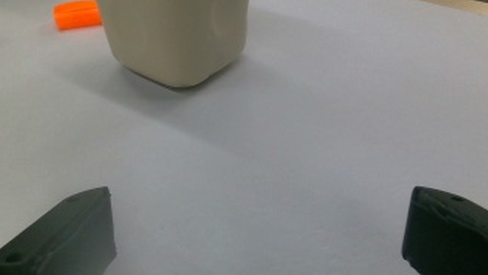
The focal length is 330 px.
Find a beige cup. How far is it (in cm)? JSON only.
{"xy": [174, 36], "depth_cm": 19.0}
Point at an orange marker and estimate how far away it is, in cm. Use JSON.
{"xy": [75, 14], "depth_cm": 28.0}
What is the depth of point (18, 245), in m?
0.063
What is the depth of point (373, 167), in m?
0.180
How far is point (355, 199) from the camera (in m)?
0.165
